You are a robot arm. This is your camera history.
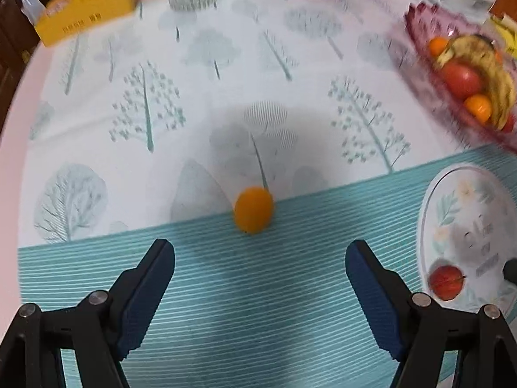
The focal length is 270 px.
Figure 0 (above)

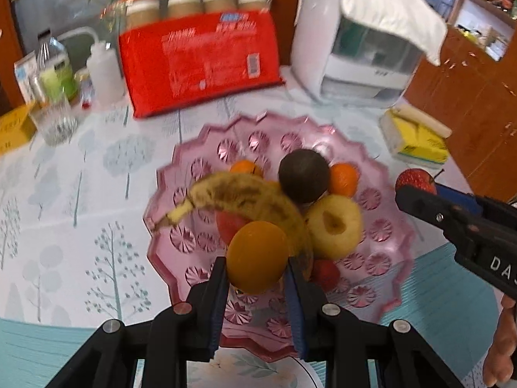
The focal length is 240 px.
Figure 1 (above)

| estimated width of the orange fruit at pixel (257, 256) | 2.9 cm. |
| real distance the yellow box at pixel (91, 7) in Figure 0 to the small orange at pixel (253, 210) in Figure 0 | 41.0 cm. |
